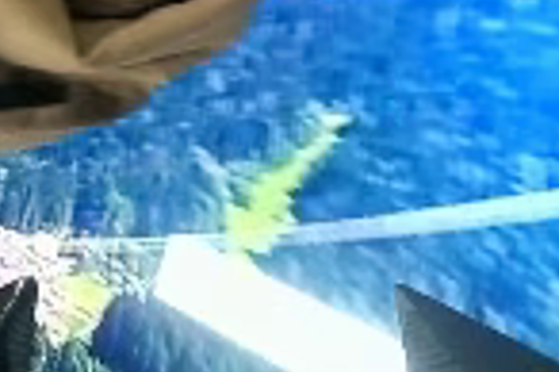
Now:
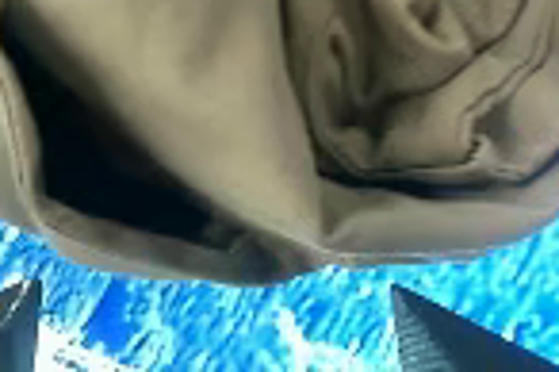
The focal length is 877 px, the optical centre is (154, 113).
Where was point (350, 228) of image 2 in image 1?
[101, 41]
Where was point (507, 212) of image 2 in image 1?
out of view
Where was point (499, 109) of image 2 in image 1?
out of view
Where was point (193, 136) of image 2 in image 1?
out of view
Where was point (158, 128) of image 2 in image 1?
out of view
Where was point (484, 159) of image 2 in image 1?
out of view
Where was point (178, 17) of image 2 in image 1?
out of view
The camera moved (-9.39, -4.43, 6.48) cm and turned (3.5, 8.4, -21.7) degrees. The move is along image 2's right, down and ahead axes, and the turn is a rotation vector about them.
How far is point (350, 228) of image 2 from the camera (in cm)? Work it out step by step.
Same point in image 1: (101, 41)
Lens distortion: small
Corrected for the turn = (101, 41) rotated by (-3.5, -8.4, 21.7) degrees = (-6, 54)
Parallax in x = -6 − 350 = -356 px
Pixels from centre = -6 − 154 = -160 px
Depth = (focal length × move right − pixels from centre × move ahead) ÷ parallax = (877 × (-9.39) − (-160) × 6.48) ÷ (-356) = (-8235.03 − (-1036.8)) ÷ (-356) = -7198.23 ÷ (-356) = 20.2 cm
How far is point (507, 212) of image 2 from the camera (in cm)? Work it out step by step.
Same point in image 1: out of view, so can't triangulate
Depth ≈ 22.1 cm
